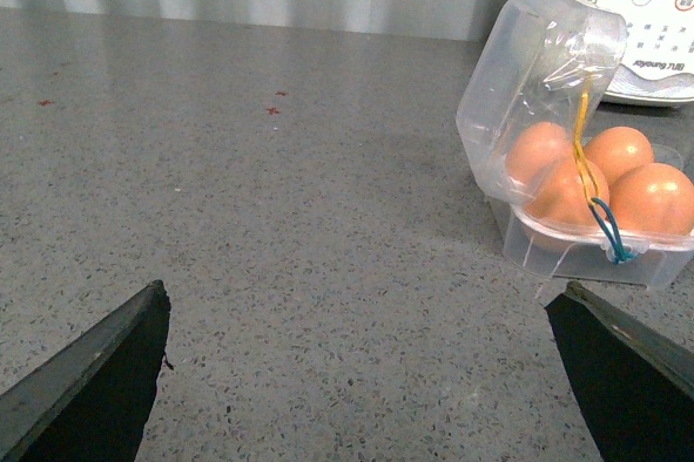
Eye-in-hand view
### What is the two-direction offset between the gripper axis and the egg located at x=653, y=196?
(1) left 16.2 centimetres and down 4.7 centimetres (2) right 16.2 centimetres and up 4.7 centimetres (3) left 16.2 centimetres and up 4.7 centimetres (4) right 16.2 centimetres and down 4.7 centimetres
(4) right 16.2 centimetres and down 4.7 centimetres

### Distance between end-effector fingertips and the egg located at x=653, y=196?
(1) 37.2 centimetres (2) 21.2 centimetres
(2) 21.2 centimetres

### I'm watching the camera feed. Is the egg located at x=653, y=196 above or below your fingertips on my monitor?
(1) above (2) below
(1) above

